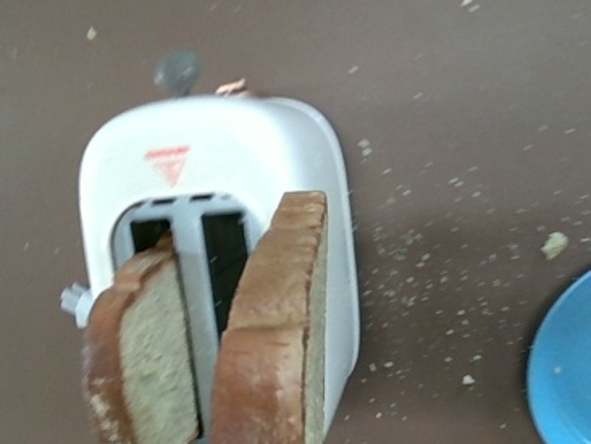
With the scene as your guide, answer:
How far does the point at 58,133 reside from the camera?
1.700 ft

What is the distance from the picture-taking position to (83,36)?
19.78 inches

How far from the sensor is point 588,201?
17.55 inches

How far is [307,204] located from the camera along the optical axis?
0.692ft

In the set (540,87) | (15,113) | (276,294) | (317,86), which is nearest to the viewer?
(276,294)

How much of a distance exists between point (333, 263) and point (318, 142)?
79mm

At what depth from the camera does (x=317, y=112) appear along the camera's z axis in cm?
47.1

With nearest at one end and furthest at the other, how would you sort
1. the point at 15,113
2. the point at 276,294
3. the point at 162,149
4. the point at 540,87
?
1. the point at 276,294
2. the point at 162,149
3. the point at 540,87
4. the point at 15,113

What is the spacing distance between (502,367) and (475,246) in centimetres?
9.7

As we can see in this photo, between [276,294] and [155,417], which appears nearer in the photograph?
[276,294]

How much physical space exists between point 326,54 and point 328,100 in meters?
0.034

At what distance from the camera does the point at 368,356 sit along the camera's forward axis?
1.623 feet

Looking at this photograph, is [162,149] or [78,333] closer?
[162,149]

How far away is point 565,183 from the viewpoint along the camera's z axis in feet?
1.467

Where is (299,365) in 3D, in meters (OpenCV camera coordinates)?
(0.001, 0.030, 0.128)

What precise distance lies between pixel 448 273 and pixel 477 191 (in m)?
0.066

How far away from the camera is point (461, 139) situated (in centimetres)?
45.8

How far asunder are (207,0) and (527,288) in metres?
0.323

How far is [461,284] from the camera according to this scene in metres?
0.472

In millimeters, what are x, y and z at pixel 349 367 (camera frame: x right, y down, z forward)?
(39, 106, 452)

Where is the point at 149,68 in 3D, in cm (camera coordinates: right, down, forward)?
(-11.4, -12.0, 49.5)

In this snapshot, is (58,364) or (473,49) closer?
(473,49)

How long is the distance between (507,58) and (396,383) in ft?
0.848
